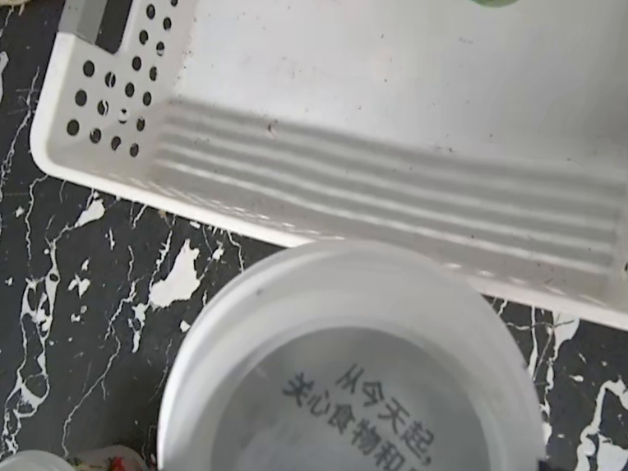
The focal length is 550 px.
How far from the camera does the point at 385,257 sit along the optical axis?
0.292ft

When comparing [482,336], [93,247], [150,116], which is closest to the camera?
[482,336]

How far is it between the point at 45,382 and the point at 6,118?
16.8 centimetres

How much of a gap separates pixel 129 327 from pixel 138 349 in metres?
0.014

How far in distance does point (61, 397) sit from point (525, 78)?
12.81 inches

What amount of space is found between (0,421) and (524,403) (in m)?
0.375

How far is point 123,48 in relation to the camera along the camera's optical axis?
0.306 m

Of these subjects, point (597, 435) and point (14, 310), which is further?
point (14, 310)

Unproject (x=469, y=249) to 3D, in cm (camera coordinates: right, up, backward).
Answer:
(8.2, -0.6, -28.7)

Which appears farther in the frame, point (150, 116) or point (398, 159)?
point (150, 116)

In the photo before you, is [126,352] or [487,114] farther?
[126,352]

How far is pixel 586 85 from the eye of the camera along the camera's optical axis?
0.274m

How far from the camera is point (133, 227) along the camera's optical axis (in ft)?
1.159

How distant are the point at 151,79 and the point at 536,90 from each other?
0.723 ft

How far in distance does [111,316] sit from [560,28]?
30.4 centimetres

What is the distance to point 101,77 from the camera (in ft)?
0.969

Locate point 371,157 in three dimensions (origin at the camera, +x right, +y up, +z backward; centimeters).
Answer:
(3.3, 4.2, -30.6)

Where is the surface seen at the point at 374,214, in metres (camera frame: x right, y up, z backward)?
(0.034, 0.012, -0.304)

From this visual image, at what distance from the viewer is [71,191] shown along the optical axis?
370 millimetres

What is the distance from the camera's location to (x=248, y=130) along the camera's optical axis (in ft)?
1.079

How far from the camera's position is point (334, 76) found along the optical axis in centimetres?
31.5

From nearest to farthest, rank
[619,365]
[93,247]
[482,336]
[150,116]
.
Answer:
[482,336] → [619,365] → [150,116] → [93,247]

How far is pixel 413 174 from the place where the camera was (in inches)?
11.74
